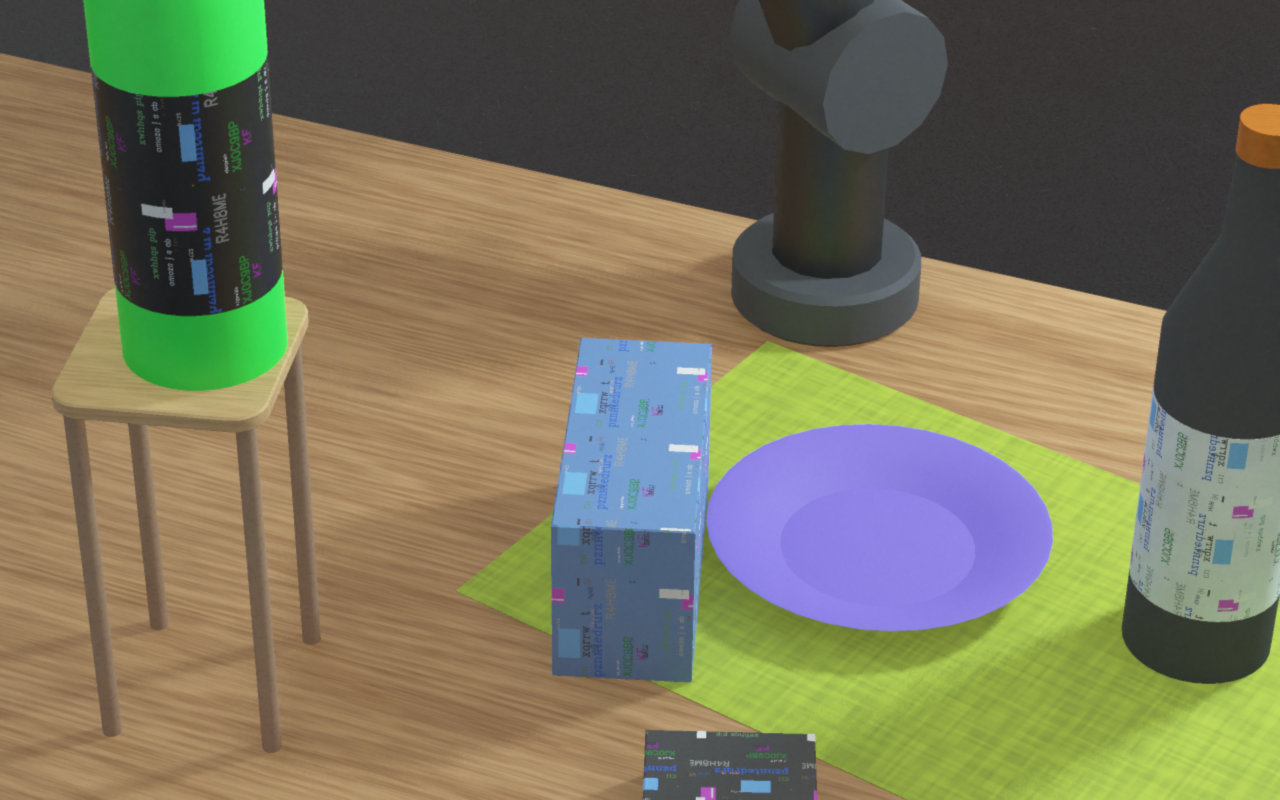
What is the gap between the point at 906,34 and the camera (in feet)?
5.28

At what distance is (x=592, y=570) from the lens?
4.626 feet

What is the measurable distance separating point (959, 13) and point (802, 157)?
218.9 centimetres

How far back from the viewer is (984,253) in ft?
10.80

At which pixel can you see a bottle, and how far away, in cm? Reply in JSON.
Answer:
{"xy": [1216, 445], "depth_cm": 137.0}

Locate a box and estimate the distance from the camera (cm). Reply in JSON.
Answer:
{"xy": [631, 511], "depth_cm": 140.6}

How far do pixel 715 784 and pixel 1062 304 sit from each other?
1.697ft

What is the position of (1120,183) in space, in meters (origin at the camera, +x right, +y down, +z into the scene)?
(0.571, -0.257, 3.427)

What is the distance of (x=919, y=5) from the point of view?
3.81m

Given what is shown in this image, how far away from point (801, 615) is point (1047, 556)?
140 millimetres

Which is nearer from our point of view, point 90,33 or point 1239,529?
point 90,33

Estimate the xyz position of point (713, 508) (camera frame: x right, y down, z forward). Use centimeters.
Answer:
(3.9, 5.8, 153.6)

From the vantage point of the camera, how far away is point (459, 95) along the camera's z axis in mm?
3594

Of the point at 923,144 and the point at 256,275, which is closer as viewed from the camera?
the point at 256,275

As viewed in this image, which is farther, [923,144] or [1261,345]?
[923,144]

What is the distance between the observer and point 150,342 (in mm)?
1293

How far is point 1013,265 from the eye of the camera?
327.0 centimetres

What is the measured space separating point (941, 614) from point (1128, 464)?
0.20m

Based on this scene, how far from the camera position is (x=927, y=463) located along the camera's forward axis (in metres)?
1.58
